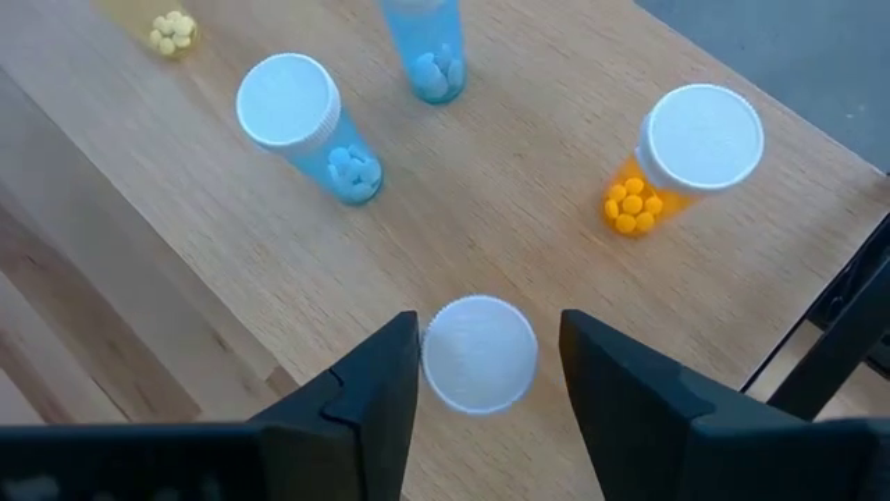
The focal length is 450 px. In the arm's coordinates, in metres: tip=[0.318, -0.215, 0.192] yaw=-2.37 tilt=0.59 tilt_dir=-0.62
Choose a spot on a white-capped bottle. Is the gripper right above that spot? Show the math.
White-capped bottle: at (479, 354)
Going straight down, the gripper lands at: (498, 327)
Gap right in the image ≈ -0.003 m
Gap up in the image ≈ -0.006 m
Image right, in the arm's axes = (cos(yaw), sin(yaw)) = (cos(-2.37), sin(-2.37)) = (-0.717, -0.697)
Image up, in the arm's axes = (-sin(yaw), cos(yaw)) = (0.697, -0.717)
Move = gap right * image right + gap up * image up = -0.003 * (-0.717, -0.697) + (-0.006) * (0.697, -0.717) = (-0.002, 0.006) m
Goal = tip + move = (0.318, -0.215) + (-0.002, 0.006) = (0.316, -0.209) m
Length of the move = sqrt((-0.002)^2 + 0.006^2) = 0.006 m
Lined up (within 0.02 m)? 0.006 < 0.02, so yes
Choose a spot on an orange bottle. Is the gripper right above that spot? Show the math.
Orange bottle: at (683, 159)
Going straight down, the gripper lands at: (498, 327)
Gap right in the image ≈ 0.043 m
Gap up in the image ≈ 0.037 m
Image right, in the arm's axes = (cos(yaw), sin(yaw)) = (cos(-2.37), sin(-2.37)) = (-0.717, -0.697)
Image up, in the arm's axes = (-sin(yaw), cos(yaw)) = (0.697, -0.717)
Move = gap right * image right + gap up * image up = 0.043 * (-0.717, -0.697) + 0.037 * (0.697, -0.717) = (-0.005, -0.056) m
Goal = tip + move = (0.318, -0.215) + (-0.005, -0.056) = (0.313, -0.271) m
Length of the move = sqrt((-0.005)^2 + (-0.056)^2) = 0.056 m
Lined up (within 0.02 m)? 0.056 >= 0.02, so no
